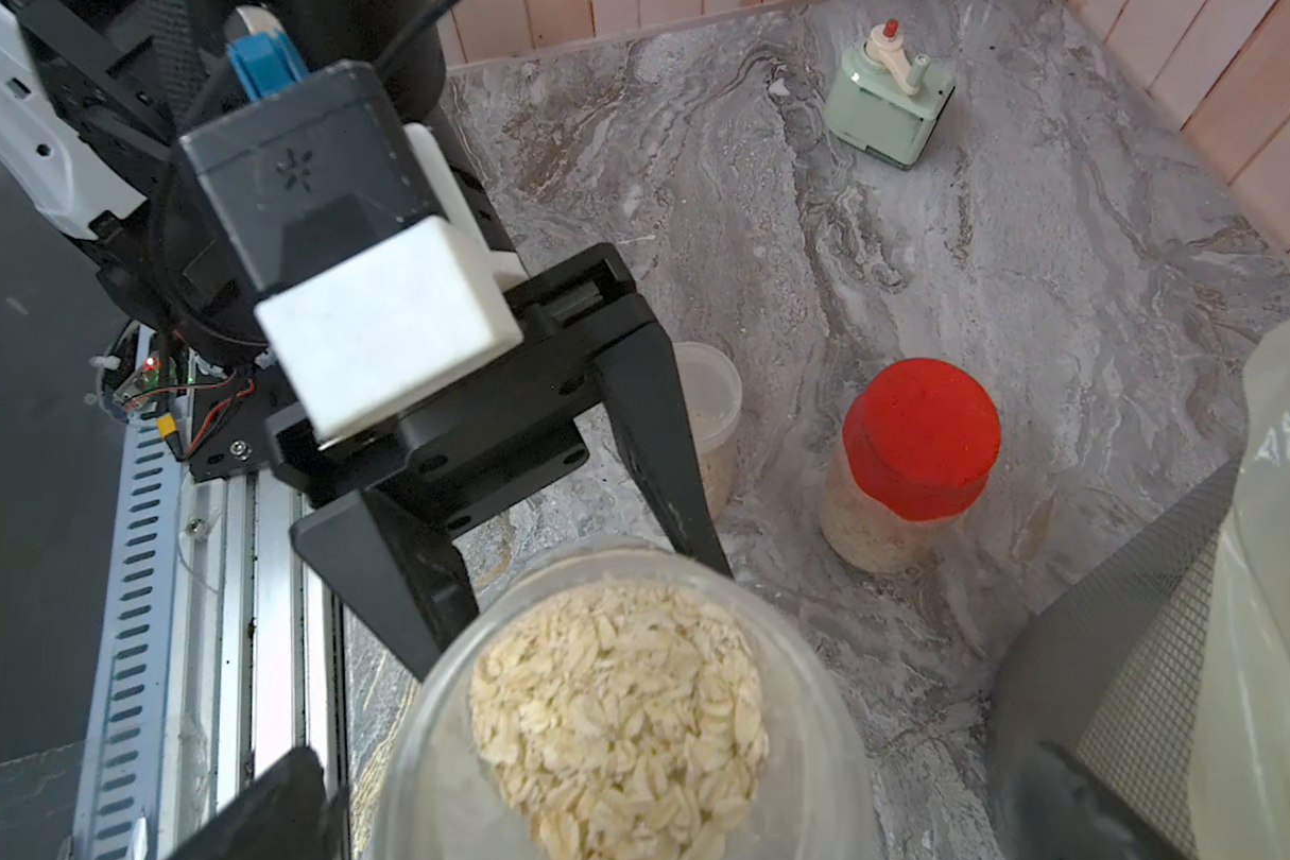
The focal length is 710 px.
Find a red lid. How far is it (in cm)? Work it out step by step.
Pixel: (922, 432)
Edge pixels: (881, 502), (966, 374)
Size in pixels = sqrt((966 - 881)^2 + (502 - 374)^2) = 154 px
Actual size ≈ 7.1 cm
Depth = focal length * actual size / size in pixels = 710 * 7.1 / 154 = 32.7 cm
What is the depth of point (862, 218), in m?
0.565
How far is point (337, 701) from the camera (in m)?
0.404
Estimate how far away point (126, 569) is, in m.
0.438
